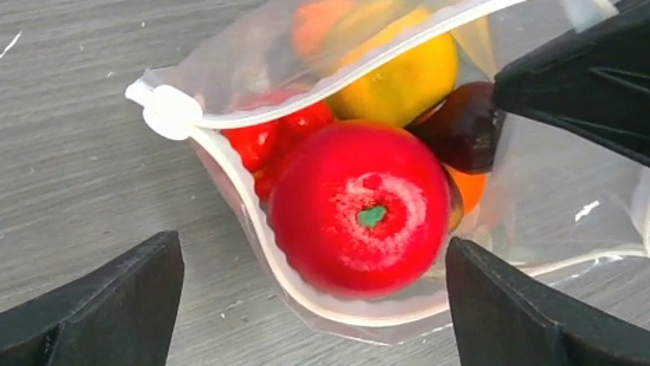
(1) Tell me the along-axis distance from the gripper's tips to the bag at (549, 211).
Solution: 6 cm.
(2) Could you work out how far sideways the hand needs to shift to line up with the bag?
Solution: Right by 10 cm.
